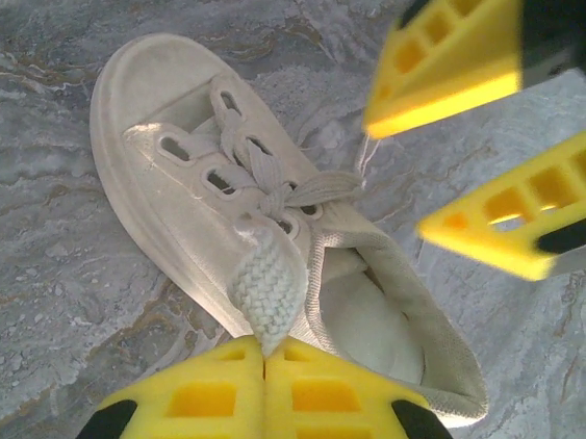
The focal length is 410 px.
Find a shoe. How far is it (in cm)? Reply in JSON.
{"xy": [188, 200], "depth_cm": 18.8}
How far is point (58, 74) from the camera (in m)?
0.250
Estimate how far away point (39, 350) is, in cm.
20.2
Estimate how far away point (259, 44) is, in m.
0.292
